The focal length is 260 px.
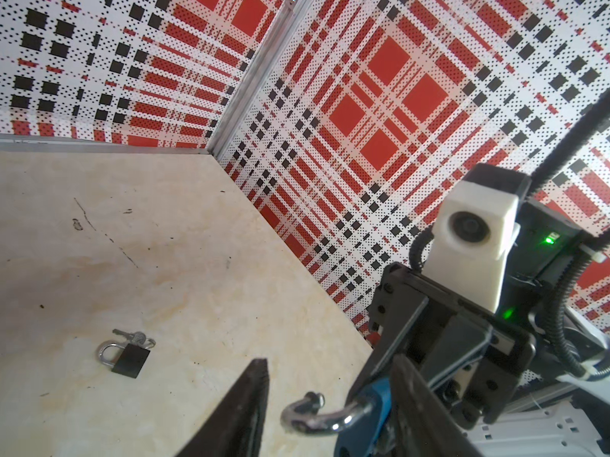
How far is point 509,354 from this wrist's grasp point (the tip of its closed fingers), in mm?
128

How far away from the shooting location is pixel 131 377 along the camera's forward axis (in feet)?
1.12

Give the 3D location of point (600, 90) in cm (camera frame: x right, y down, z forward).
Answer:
(53.7, -23.5, 41.6)

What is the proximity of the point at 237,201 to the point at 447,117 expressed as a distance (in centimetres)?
53.8

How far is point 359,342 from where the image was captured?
639mm

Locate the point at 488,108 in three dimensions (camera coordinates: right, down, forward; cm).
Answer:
(38.2, -23.2, 49.8)

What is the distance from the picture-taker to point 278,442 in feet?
1.28

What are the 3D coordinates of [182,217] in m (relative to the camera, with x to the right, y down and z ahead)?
(-0.247, -0.021, 0.552)

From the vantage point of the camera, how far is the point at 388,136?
1.960 ft

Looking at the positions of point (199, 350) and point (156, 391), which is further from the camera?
point (199, 350)

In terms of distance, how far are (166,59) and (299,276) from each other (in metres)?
0.52

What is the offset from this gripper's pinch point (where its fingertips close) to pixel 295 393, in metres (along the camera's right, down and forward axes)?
(-0.022, 0.219, 0.360)

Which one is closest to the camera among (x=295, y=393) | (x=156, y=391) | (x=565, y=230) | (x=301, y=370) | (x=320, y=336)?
(x=565, y=230)

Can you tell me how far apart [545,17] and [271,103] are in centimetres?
60.5

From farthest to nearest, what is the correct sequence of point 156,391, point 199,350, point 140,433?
point 199,350, point 156,391, point 140,433

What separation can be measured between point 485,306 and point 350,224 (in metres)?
0.54

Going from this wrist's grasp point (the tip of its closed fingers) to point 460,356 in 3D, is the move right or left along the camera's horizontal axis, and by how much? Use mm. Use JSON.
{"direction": "right", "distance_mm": 75}

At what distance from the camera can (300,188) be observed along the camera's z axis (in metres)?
0.73

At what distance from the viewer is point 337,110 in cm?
63.9

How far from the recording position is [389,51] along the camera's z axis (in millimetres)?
559

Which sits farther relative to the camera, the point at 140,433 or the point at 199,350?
the point at 199,350

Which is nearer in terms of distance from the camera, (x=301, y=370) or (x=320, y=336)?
(x=301, y=370)

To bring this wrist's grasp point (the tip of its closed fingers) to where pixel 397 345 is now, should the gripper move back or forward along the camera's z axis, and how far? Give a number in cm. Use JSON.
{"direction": "forward", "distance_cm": 4.8}

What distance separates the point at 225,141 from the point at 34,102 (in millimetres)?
389

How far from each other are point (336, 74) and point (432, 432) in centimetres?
69.0

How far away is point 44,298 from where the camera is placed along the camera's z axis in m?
0.34

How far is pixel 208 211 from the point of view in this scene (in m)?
0.61
